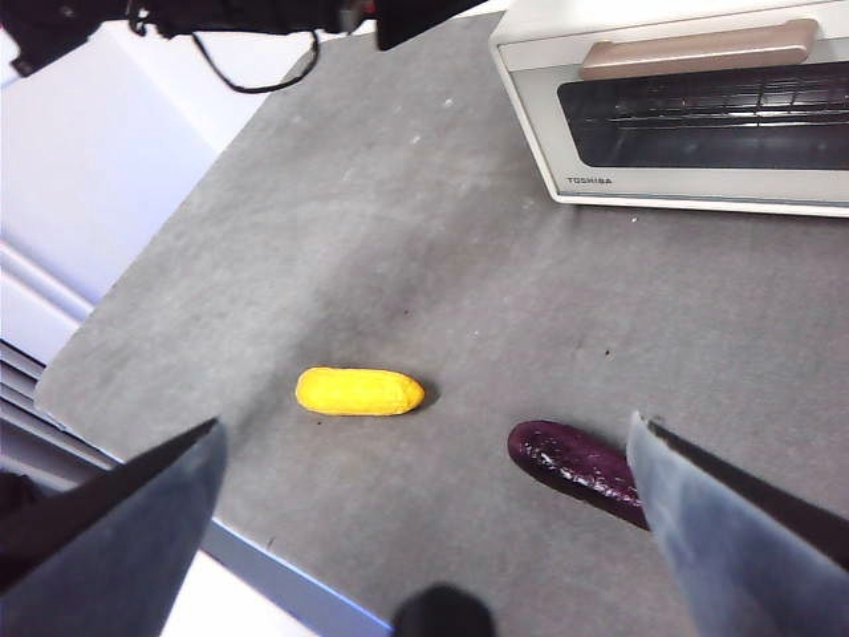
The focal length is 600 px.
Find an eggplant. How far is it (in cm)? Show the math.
Pixel: (576, 466)
Edges: (572, 495), (598, 437)
Span in the image = √((598 - 572)² + (495 - 437)²) = 64 px
Physical span ≈ 4.4 cm
Depth = focal length · physical span / span in the image = 600 · 4.4 / 64 = 41.2 cm
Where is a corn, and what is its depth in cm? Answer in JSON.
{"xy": [360, 393], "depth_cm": 52.6}
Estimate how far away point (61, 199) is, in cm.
140.8
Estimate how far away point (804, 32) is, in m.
0.326
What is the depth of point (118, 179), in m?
1.471
